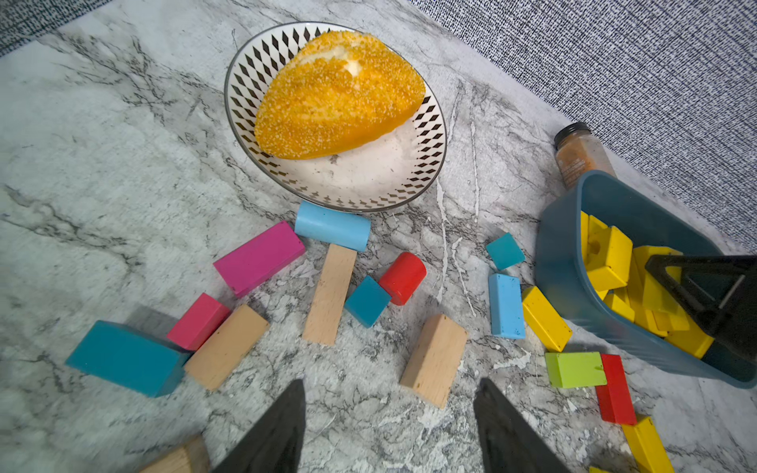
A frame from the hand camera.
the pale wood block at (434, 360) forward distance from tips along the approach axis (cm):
8
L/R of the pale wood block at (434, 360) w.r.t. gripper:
right
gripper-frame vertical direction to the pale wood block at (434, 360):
down
